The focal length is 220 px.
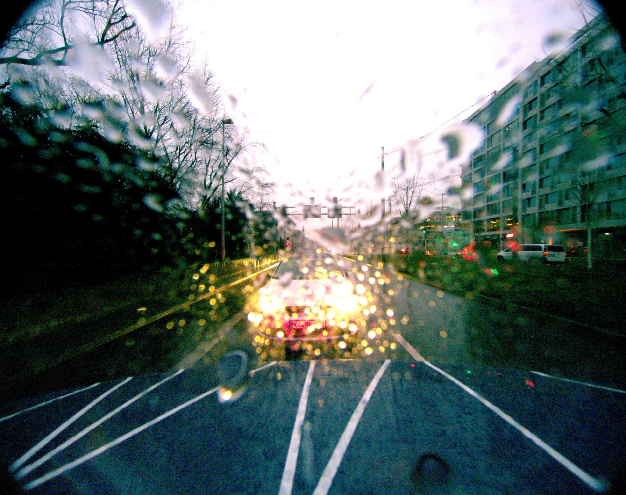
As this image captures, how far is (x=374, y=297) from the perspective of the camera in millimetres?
7232

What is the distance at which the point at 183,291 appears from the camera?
7677 millimetres

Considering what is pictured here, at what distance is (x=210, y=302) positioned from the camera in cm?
738

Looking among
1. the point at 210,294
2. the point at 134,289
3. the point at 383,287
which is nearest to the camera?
the point at 134,289

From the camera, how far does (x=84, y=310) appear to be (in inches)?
173

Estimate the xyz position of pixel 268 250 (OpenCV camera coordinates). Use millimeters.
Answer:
(-7001, 39, 33955)

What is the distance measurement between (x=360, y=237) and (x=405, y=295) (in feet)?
71.8

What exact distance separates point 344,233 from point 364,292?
36117 millimetres

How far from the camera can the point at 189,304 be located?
21.1 feet

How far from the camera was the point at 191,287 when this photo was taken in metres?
8.16

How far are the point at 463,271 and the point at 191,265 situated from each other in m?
15.7

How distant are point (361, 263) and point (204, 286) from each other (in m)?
14.9

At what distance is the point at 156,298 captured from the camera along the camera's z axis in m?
6.38

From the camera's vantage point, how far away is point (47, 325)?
3.79 meters

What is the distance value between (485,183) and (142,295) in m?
66.1

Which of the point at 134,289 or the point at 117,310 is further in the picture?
the point at 134,289

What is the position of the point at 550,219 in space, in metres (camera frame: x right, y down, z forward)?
(37.84, -4.91, 35.22)

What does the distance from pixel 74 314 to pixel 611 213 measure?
49.1m

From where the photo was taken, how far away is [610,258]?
29721mm

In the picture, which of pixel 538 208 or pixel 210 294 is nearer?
pixel 210 294

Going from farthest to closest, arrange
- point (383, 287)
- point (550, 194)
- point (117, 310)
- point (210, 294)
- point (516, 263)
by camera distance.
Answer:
point (550, 194)
point (516, 263)
point (383, 287)
point (210, 294)
point (117, 310)

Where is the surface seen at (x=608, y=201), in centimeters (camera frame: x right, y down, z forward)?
(3804, -626, 2846)

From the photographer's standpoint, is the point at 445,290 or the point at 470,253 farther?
the point at 470,253
